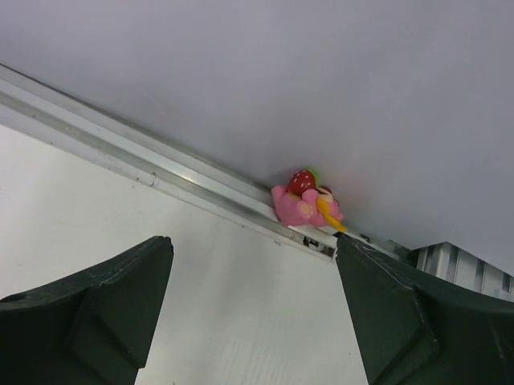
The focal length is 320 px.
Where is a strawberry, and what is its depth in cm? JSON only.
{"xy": [302, 180], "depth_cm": 25.0}
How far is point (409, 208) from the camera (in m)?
0.250
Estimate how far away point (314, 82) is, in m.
0.172
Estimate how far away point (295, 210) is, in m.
0.243
